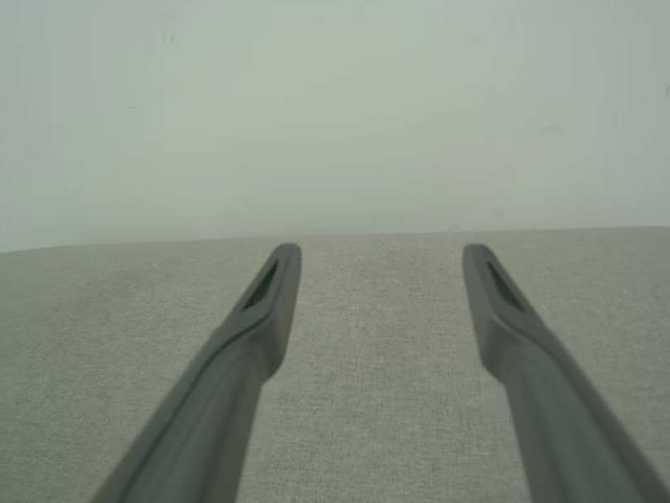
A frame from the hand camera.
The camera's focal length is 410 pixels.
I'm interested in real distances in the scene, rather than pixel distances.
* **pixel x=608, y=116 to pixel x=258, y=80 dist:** 505 mm.
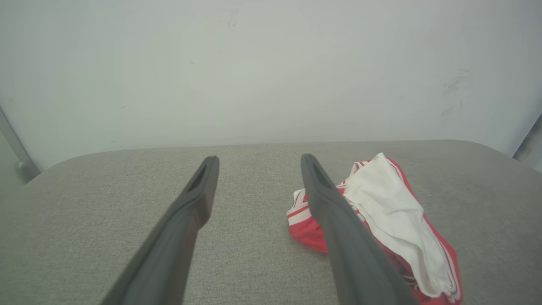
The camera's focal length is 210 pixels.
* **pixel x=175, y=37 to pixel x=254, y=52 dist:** 202 mm.
